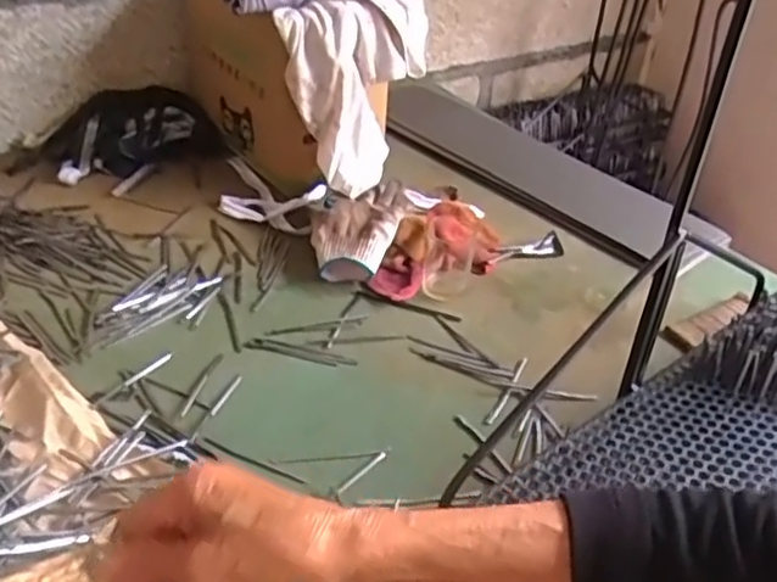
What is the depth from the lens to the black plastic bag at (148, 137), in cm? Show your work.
Edges: (56, 170), (225, 147)
Physical size parallel to the image plane: about 24.6 cm
Size in pixels = sqrt((225 - 56)^2 + (170 - 147)^2) = 171 px
Focal length: about 740 px
Depth = focal length * physical size / size in pixels = 740 * 24.6 / 171 = 106.5 cm
